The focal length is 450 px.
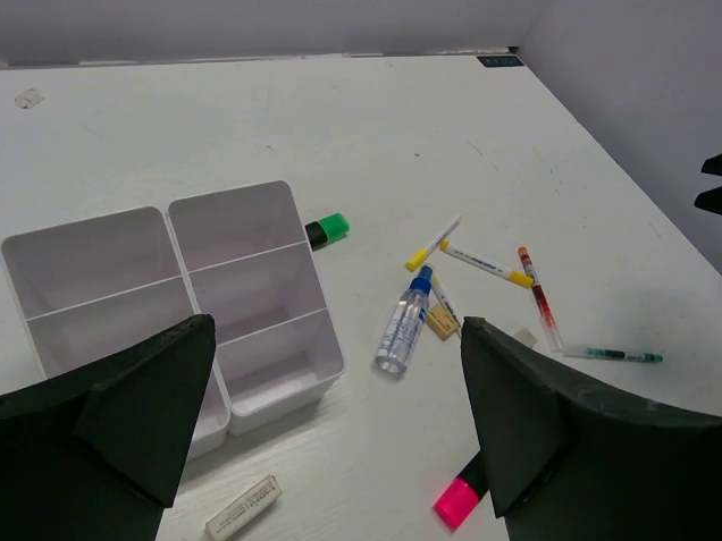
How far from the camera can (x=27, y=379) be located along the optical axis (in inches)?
13.43

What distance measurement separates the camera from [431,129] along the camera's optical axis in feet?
2.193

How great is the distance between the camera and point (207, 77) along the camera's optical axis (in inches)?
23.03

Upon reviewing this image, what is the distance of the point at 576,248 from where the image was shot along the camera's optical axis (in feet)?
2.030

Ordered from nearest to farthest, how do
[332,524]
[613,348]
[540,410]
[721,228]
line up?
[540,410] < [332,524] < [613,348] < [721,228]

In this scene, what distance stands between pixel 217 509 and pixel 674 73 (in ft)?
2.879

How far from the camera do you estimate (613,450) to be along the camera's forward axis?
6.1cm

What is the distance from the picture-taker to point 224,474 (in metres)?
0.346

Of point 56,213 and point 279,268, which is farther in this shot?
point 56,213

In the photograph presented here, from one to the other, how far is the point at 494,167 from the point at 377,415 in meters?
0.424

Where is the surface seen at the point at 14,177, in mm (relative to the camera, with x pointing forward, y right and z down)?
(427, -341, -92)

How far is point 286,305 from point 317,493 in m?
0.169

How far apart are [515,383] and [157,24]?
0.653m

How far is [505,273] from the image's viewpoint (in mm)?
546

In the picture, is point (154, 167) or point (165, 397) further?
point (154, 167)

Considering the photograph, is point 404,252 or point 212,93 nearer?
point 404,252

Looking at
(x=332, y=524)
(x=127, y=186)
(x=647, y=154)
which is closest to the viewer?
(x=332, y=524)

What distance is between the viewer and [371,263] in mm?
501

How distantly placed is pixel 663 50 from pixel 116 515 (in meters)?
0.927

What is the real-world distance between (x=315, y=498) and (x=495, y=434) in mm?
293

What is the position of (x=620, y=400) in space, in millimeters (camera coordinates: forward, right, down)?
(78, 45, 23)

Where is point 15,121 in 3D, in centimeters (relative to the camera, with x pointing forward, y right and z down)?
(46.1, -36.7, -15.8)

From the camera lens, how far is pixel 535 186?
0.668m
